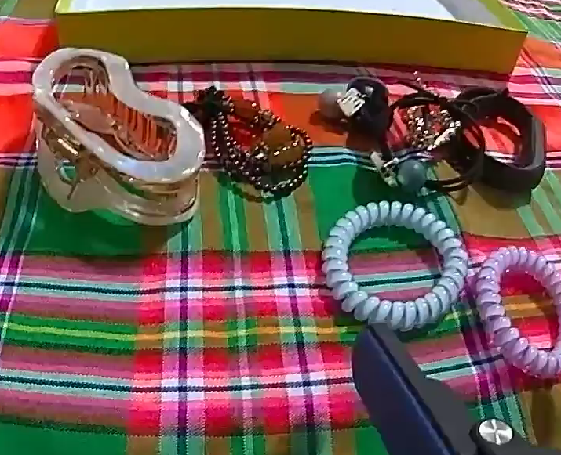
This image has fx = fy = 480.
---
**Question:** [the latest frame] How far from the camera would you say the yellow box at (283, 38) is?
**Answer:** 23.6 cm.

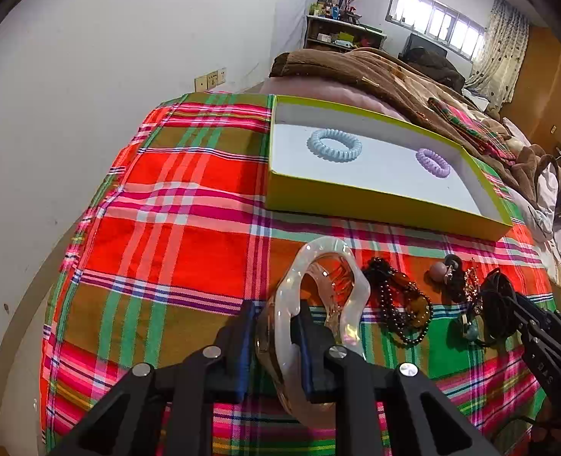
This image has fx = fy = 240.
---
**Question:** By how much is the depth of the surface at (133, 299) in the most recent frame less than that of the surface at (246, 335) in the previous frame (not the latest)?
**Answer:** 3.8 cm.

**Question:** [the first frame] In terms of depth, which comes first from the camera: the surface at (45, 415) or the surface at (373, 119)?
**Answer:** The surface at (45, 415).

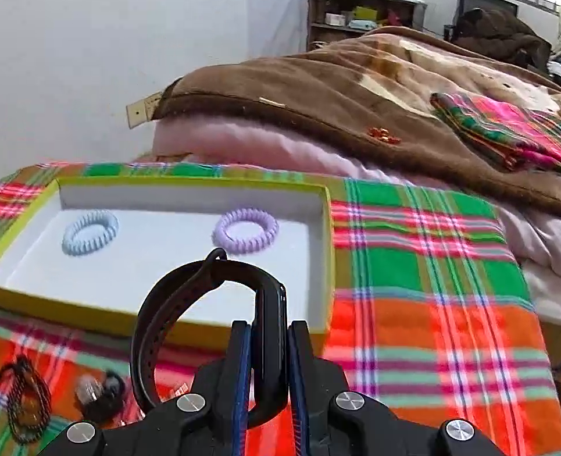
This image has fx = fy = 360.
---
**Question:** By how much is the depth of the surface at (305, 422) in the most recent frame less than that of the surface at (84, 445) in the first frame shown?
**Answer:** 4.1 cm.

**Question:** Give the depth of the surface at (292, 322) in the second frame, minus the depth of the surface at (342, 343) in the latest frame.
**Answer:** -12.6 cm.

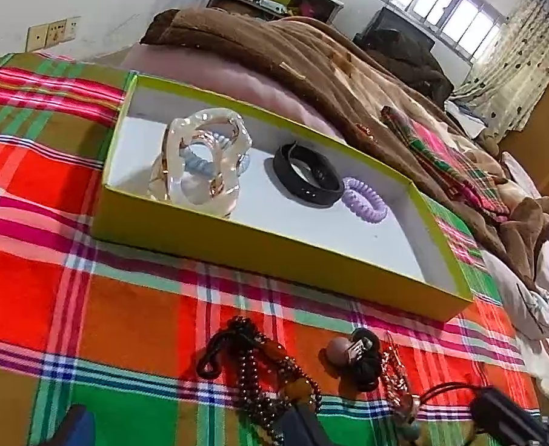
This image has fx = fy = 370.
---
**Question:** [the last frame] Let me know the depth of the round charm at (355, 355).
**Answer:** 18.7 cm.

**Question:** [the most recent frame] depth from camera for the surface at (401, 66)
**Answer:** 210.4 cm.

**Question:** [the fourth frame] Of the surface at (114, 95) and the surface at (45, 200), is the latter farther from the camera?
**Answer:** No.

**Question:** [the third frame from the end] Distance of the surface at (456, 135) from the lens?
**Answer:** 47.6 cm.

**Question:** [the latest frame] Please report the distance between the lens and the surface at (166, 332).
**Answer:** 15.2 cm.

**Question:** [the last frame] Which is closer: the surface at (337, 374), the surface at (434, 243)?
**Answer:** The surface at (337, 374).

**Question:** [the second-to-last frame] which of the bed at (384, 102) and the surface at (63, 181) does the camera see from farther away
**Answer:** The bed at (384, 102).

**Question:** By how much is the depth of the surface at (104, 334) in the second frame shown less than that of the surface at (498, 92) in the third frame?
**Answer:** 73.3 cm.

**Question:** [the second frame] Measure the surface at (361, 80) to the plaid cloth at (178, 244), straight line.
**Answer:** 48.2 cm.

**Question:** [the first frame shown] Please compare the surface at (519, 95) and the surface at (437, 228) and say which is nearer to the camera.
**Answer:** The surface at (437, 228).

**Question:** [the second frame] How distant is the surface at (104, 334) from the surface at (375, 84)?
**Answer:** 57.9 cm.

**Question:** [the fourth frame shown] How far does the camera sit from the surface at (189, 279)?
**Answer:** 17.9 cm.

